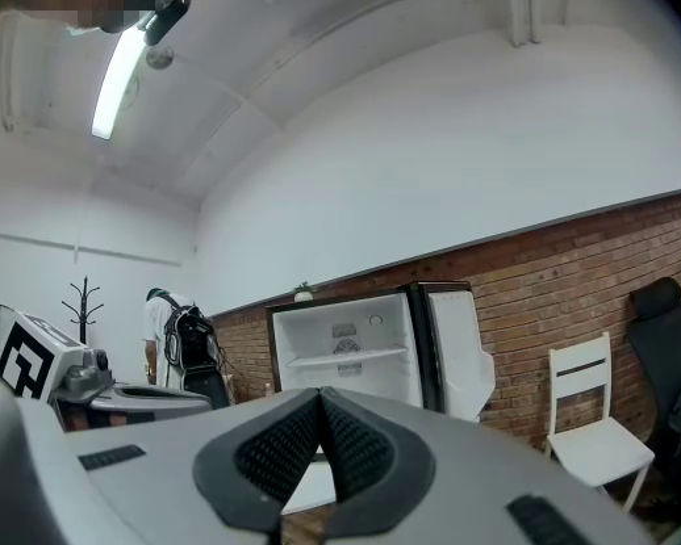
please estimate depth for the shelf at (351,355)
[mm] Somewhere near 571 millimeters.
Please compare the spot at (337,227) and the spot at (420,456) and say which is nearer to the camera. The spot at (420,456) is closest.
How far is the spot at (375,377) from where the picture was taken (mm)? Somewhere near 662 millimeters.
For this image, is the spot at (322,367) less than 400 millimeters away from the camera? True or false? False.
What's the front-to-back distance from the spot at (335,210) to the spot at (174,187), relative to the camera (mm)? 863 millimeters more distance.
